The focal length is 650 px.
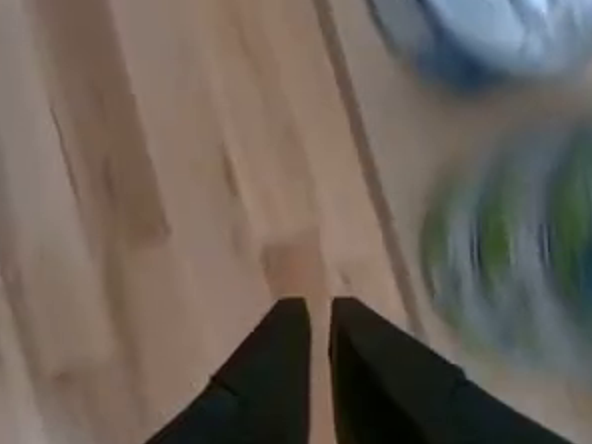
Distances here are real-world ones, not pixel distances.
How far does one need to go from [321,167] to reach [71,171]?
0.141 m

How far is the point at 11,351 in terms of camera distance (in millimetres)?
316

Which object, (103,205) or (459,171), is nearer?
(459,171)

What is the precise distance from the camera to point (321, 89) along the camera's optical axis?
38.9cm

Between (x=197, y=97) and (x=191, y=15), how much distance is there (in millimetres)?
48

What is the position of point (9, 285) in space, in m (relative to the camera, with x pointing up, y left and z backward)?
(-0.031, 0.144, -0.319)

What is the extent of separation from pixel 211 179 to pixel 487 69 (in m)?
0.182

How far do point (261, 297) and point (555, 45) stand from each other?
0.204 meters

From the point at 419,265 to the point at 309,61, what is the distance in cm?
19.3

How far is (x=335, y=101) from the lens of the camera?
39.1 cm

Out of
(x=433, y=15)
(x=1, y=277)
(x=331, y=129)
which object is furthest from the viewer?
(x=331, y=129)

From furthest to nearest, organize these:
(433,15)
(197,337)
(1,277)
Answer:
(197,337)
(1,277)
(433,15)

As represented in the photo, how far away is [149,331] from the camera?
1.117 ft

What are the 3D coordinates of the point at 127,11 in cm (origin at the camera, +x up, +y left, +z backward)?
(11.6, 9.3, -35.2)

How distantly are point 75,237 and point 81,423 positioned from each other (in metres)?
0.094

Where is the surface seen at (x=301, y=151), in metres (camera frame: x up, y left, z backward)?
(0.041, -0.002, -0.380)

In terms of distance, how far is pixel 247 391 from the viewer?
0.237ft

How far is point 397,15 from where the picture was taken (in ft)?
0.721

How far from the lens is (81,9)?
0.343m

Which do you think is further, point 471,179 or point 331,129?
point 331,129

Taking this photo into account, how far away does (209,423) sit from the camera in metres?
0.065

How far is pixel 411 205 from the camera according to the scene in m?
0.234

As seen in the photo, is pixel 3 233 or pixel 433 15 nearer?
pixel 433 15
